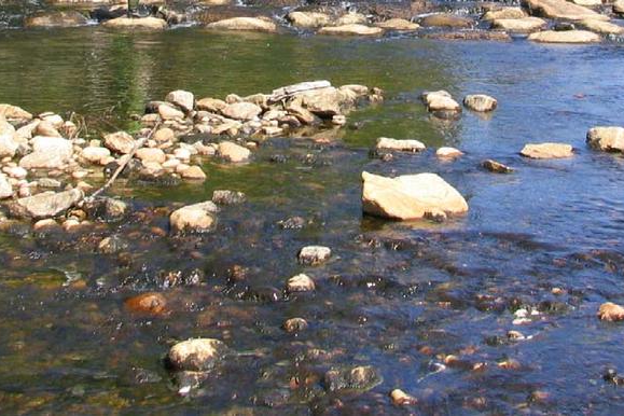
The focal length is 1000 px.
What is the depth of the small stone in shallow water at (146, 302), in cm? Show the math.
Edges: (124, 303), (168, 303)
Real size: about 34.3 cm
Apparent size = 168 - 124 = 44 px
Depth = focal length * real size / apparent size = 1000 * 34.3 / 44 = 779.5 cm
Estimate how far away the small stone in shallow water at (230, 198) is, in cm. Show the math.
Edges: (211, 197), (245, 197)
Real size: about 36.1 cm
Apparent size = 245 - 211 = 34 px
Depth = focal length * real size / apparent size = 1000 * 36.1 / 34 = 1061.8 cm
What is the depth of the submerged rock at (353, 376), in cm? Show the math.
Edges: (324, 378), (382, 378)
Real size: about 37.8 cm
Apparent size = 382 - 324 = 58 px
Depth = focal length * real size / apparent size = 1000 * 37.8 / 58 = 651.7 cm
